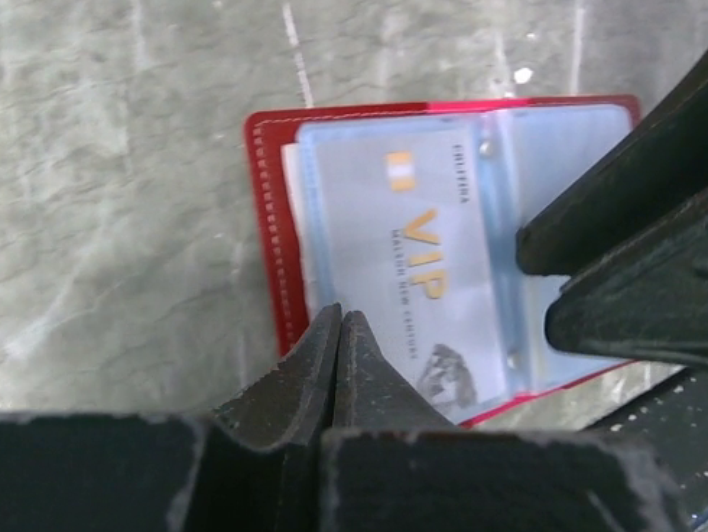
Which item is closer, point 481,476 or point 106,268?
point 481,476

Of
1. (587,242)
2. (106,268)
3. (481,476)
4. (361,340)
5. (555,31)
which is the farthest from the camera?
(555,31)

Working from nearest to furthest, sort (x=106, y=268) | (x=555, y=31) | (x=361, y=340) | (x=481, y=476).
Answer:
(x=481, y=476), (x=361, y=340), (x=106, y=268), (x=555, y=31)

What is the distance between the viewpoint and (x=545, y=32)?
0.664 feet

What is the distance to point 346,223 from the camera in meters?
0.16

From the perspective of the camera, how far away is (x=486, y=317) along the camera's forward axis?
181 millimetres

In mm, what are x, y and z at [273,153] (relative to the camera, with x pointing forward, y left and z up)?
(154, 22, 30)

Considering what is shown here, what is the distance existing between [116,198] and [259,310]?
46 millimetres

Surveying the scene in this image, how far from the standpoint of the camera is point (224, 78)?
0.15m

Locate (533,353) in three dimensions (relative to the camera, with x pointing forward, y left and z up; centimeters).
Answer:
(19.1, -6.1, -3.0)

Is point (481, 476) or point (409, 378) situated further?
point (409, 378)

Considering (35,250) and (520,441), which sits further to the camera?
(35,250)

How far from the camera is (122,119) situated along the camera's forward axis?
0.14 m

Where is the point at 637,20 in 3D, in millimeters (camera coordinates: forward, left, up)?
(226, -117, 101)

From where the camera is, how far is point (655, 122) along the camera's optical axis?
0.493 feet

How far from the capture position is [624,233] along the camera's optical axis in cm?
16.1

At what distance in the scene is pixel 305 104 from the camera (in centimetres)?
16.0

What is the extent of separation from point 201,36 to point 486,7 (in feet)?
0.33

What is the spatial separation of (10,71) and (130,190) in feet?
0.12

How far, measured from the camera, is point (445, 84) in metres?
0.18

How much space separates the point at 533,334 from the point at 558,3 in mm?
122

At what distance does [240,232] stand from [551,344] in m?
0.08

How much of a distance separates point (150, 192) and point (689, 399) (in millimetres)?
234
